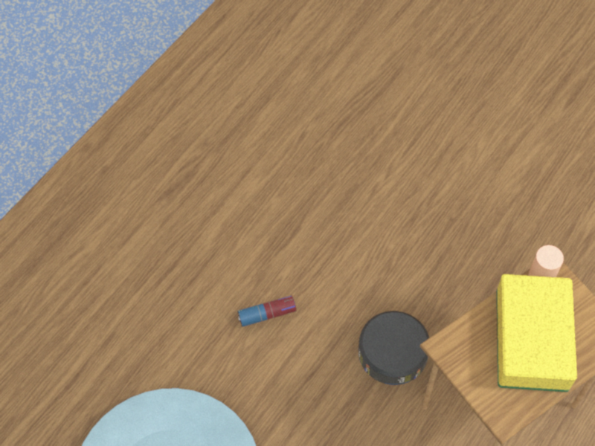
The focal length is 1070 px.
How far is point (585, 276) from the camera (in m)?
1.343
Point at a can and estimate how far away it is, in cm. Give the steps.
Location: (393, 347)
Endpoints: (393, 311), (393, 384)
Size in pixels = 384 - 311 = 73 px
Real size ≈ 8.8 cm
Depth = focal length · real size / size in pixels = 1070 · 8.8 / 73 = 129.0 cm
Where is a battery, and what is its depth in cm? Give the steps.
Location: (267, 311)
Endpoints: (239, 319), (295, 303)
Size in pixels = √((295 - 239)² + (319 - 303)²) = 58 px
Real size ≈ 7.1 cm
Depth = focal length · real size / size in pixels = 1070 · 7.1 / 58 = 131.0 cm
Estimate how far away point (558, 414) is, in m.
1.259
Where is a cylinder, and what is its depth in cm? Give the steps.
Location: (547, 262)
Endpoints: (542, 276), (554, 247)
Size in pixels = √((554 - 542)² + (276 - 247)²) = 31 px
Real size ≈ 3.2 cm
Depth = focal length · real size / size in pixels = 1070 · 3.2 / 31 = 110.5 cm
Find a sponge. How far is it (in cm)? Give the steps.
Location: (535, 333)
Endpoints: (535, 276), (537, 390)
Size in pixels = √((537 - 535)² + (390 - 276)²) = 114 px
Real size ≈ 11.4 cm
Depth = focal length · real size / size in pixels = 1070 · 11.4 / 114 = 107.0 cm
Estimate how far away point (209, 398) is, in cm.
125.5
